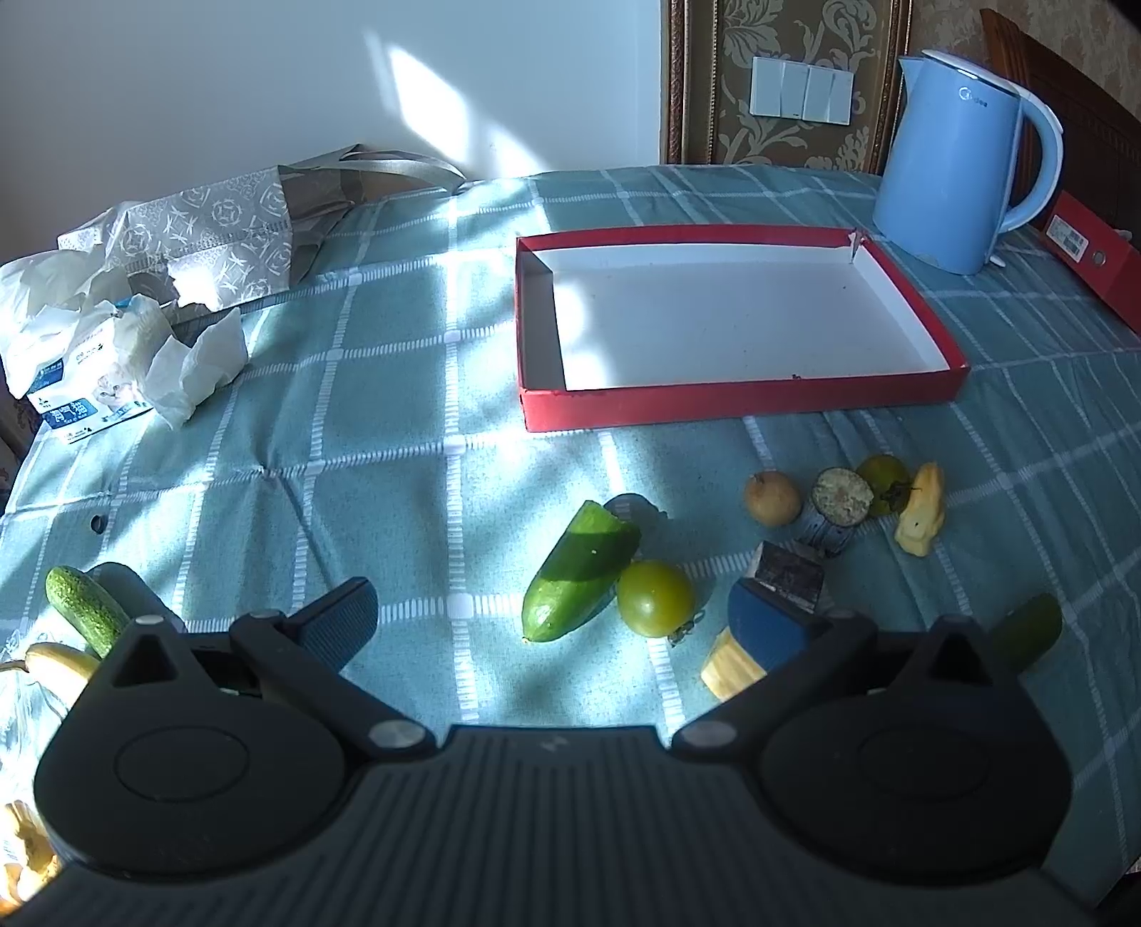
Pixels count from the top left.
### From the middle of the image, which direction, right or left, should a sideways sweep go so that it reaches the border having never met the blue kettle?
Left.

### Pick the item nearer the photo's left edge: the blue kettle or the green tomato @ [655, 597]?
The green tomato.

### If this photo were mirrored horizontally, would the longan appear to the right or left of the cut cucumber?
Left.

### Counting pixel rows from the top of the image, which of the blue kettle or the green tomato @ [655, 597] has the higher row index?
The green tomato.

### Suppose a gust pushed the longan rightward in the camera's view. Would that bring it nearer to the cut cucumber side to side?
No.

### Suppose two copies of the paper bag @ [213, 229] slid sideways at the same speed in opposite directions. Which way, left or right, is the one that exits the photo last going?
Right.

